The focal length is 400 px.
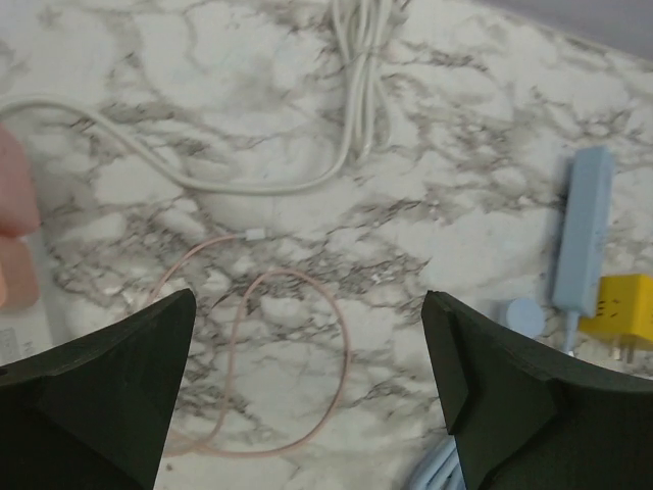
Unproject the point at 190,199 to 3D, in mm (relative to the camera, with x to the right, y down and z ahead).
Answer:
(-106, -38, 303)

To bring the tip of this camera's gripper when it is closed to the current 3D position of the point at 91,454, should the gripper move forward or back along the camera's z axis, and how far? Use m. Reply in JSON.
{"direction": "back", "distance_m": 0.064}

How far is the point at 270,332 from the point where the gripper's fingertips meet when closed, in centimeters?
17.0

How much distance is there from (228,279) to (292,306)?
0.178 feet

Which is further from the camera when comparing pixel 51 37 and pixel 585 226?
pixel 585 226

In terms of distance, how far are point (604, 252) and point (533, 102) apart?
0.600ft

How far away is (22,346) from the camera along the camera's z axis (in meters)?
0.23

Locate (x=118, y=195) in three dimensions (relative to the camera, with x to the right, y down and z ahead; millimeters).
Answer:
(-153, -39, 287)

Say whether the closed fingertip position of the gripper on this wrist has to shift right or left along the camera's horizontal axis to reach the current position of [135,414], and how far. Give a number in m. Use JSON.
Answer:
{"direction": "left", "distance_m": 0.044}

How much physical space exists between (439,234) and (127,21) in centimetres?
31.1

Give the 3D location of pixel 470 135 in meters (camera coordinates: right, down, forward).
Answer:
(0.141, -0.115, 0.398)

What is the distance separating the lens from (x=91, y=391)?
0.279 feet

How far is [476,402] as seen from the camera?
0.10 meters

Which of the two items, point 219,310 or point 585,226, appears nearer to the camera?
point 219,310

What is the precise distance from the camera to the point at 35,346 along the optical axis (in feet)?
0.77

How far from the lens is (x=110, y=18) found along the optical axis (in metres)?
0.30

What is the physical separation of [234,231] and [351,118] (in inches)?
5.16

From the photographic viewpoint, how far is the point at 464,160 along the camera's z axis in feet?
1.28

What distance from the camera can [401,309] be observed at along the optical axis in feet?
1.14

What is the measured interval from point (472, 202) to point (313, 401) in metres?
0.24

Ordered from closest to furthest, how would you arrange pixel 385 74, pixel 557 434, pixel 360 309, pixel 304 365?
pixel 557 434 < pixel 304 365 < pixel 360 309 < pixel 385 74

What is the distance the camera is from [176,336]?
13.1cm

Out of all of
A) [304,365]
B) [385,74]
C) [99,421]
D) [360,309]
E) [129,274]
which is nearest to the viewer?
[99,421]

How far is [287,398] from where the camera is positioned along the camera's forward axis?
1.002ft

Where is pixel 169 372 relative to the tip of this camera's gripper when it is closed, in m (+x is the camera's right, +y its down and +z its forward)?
(-0.044, 0.020, -0.024)

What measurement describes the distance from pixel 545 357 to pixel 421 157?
1.027 feet
